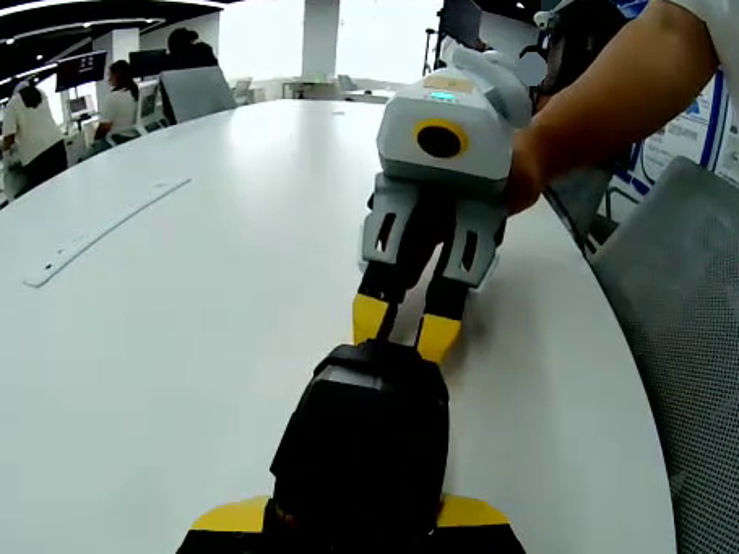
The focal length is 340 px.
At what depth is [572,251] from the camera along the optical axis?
0.389 meters

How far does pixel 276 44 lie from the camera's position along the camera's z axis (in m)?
4.913

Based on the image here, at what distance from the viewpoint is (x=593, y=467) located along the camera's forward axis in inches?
5.82

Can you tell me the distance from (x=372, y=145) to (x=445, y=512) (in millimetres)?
741

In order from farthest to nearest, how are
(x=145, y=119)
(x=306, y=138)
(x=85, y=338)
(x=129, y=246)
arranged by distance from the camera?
(x=145, y=119), (x=306, y=138), (x=129, y=246), (x=85, y=338)

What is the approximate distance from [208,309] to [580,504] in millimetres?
274

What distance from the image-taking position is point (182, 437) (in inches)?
5.76

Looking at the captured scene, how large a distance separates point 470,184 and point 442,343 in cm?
9.7

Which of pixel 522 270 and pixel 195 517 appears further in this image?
pixel 522 270

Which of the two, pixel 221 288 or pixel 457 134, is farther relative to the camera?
pixel 221 288

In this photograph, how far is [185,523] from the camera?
4.28 inches

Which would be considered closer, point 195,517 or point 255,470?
point 195,517

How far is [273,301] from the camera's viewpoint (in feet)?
0.806

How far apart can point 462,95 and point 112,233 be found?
1.309 feet

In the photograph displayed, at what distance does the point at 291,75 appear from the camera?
5196mm

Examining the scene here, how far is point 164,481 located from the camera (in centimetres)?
12.4

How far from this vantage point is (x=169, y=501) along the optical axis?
11.6cm

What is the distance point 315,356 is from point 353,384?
0.129 m

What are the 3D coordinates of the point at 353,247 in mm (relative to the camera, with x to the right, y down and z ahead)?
(-15, -28, 322)

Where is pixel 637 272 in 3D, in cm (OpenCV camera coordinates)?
(29.3, -1.8, 29.4)

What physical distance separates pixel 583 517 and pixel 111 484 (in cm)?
25.1

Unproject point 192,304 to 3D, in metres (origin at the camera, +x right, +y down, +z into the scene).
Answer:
(-0.134, 0.017, 0.235)

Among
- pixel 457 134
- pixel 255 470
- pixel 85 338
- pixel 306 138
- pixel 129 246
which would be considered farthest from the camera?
pixel 306 138
